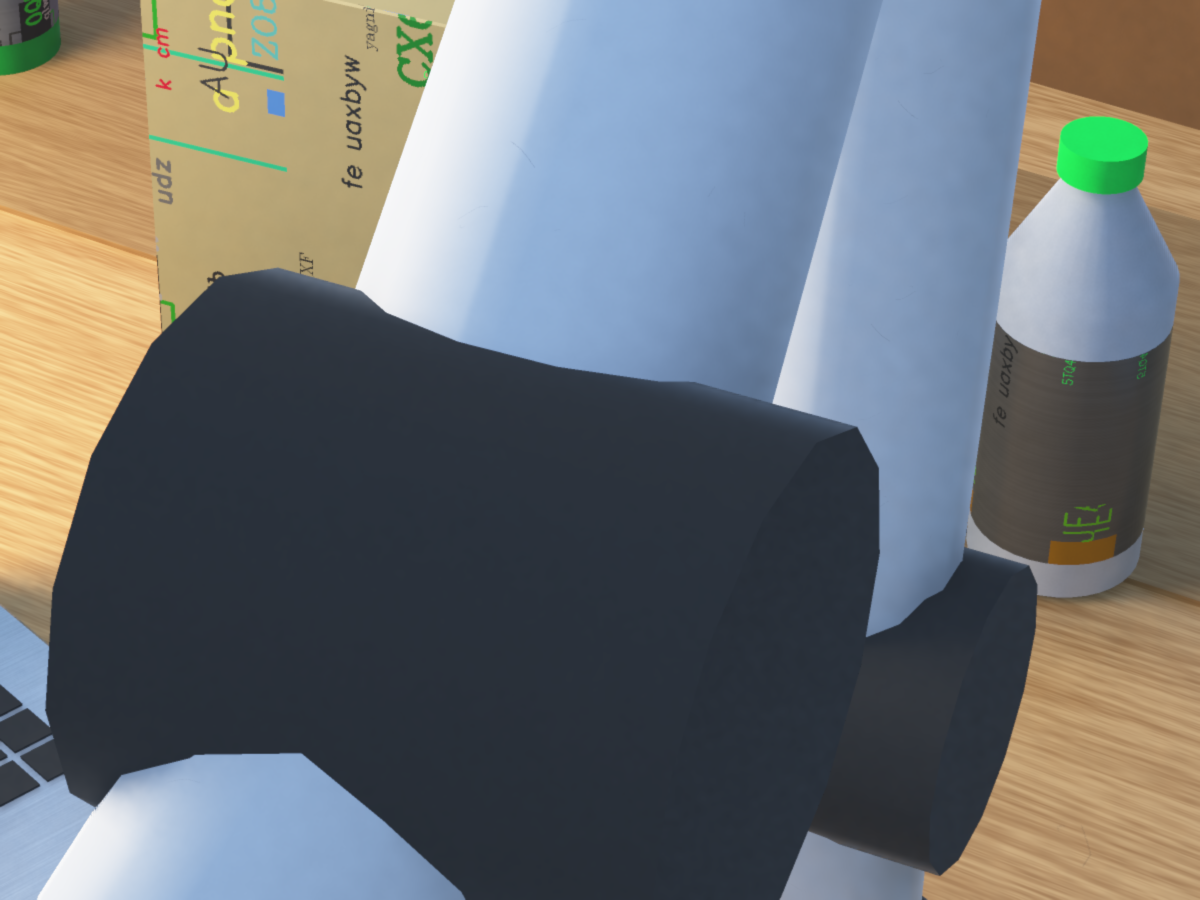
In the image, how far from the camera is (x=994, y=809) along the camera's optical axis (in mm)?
1161

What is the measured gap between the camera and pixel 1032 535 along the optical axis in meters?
1.24

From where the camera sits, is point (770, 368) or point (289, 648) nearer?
point (289, 648)

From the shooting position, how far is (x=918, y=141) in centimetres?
85.0

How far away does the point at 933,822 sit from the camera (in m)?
0.93

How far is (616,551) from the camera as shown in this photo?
1.557 ft

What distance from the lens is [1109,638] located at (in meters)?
1.24

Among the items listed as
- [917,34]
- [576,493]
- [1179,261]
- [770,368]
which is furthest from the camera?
[1179,261]

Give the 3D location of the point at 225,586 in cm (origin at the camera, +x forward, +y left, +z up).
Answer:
(48.8, 5.3, -1.9)

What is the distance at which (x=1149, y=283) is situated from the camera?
3.881 ft

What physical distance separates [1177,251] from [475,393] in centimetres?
98.2

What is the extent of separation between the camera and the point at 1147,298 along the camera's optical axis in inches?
46.55

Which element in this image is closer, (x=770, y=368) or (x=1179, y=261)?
(x=770, y=368)

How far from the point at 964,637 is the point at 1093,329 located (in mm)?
284

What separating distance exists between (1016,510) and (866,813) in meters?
0.32

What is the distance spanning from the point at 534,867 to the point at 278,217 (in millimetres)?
757

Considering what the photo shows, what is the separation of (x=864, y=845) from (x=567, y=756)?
49.2 cm

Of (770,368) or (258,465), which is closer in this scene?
(258,465)

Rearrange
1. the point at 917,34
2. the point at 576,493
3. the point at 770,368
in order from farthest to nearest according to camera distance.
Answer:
1. the point at 917,34
2. the point at 770,368
3. the point at 576,493

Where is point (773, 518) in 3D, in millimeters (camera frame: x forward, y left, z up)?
(478, -24, -10)

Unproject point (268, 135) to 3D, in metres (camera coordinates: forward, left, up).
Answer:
(1.196, 0.116, 0.110)

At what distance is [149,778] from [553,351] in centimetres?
8.6

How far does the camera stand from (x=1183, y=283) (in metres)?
1.42
